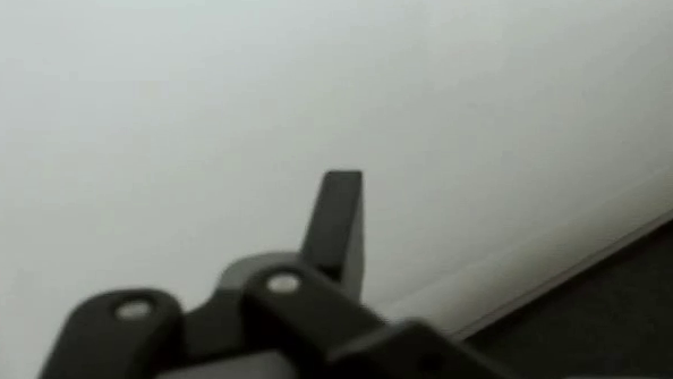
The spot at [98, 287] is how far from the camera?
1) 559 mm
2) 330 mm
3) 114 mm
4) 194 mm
2)

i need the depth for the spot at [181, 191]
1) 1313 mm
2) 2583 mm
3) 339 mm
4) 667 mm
3)

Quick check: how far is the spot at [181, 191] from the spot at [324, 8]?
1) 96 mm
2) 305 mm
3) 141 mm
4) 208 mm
1)

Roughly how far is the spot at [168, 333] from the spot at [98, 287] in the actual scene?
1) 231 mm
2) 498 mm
1)

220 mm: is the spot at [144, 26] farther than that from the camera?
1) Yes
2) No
1)

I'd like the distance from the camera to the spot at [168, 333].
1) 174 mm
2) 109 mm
2)

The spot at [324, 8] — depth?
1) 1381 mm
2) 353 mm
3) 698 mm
2)

